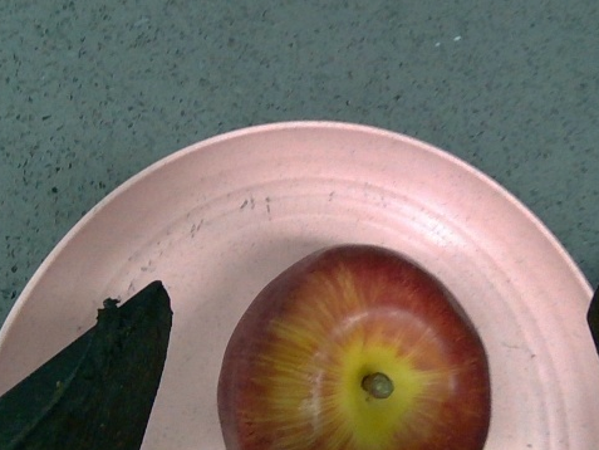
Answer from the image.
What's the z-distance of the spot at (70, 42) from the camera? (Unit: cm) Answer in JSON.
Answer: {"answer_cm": 23.7}
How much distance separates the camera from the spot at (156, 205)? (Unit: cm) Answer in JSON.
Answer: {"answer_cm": 18.9}
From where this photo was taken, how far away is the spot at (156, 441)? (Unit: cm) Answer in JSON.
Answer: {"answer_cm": 17.8}
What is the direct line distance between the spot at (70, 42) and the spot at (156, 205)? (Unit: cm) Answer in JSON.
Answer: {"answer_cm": 10.7}
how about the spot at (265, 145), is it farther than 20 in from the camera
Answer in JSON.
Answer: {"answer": false}
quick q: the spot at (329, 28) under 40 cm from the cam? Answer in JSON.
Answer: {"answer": true}
